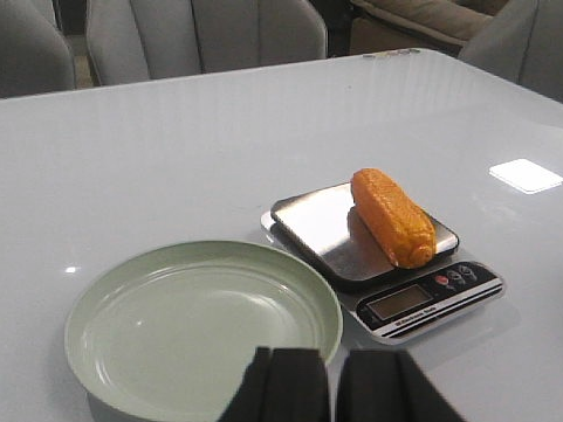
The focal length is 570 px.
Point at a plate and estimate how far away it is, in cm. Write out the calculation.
Location: (164, 333)
Opposite edges: (84, 386), (310, 267)
Span in the image = sqrt((310 - 84)^2 + (386 - 267)^2) = 255 px
Physical span: about 19.3 cm
Depth = focal length * physical span / span in the image = 570 * 19.3 / 255 = 43.1 cm
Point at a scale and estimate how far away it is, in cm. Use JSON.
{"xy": [396, 303], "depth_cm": 46.5}
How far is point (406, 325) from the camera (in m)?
0.45
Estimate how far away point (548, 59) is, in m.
1.11
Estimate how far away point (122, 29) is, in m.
1.06
